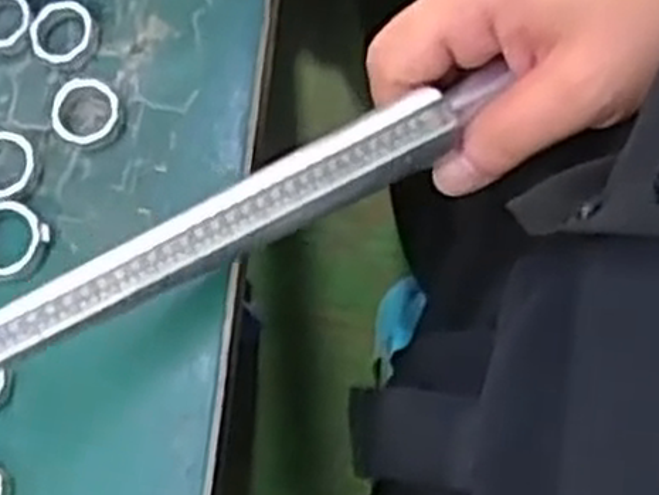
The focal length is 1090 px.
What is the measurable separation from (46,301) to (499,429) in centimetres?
12.8

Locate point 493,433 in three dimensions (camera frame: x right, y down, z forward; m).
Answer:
(0.046, 0.052, 0.311)

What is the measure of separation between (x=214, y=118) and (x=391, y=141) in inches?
2.31

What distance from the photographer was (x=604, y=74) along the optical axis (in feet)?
1.05

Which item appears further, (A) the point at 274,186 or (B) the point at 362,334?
(B) the point at 362,334

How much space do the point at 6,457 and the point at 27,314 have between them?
0.07 m

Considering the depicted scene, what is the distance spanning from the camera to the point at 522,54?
0.34 metres

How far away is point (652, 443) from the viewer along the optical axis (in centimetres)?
22.7

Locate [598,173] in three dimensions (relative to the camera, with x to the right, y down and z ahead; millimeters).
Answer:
(75, -21, 312)

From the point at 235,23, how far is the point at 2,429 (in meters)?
0.15

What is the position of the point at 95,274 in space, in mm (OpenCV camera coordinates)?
(-61, 7, 283)

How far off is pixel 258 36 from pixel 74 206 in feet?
0.26

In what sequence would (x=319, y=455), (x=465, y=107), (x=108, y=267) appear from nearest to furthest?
1. (x=108, y=267)
2. (x=465, y=107)
3. (x=319, y=455)

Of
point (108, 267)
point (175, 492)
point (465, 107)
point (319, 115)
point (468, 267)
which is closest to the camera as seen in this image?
point (108, 267)

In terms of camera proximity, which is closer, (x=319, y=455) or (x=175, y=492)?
(x=175, y=492)

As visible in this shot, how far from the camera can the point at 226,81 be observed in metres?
0.35

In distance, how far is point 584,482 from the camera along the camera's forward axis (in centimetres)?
25.2

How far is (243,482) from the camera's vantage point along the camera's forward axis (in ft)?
3.26

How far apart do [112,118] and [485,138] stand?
0.381 feet

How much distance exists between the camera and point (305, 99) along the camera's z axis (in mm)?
1162

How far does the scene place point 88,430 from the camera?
1.051ft

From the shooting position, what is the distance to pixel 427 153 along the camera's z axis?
0.33 m

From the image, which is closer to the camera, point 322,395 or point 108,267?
point 108,267
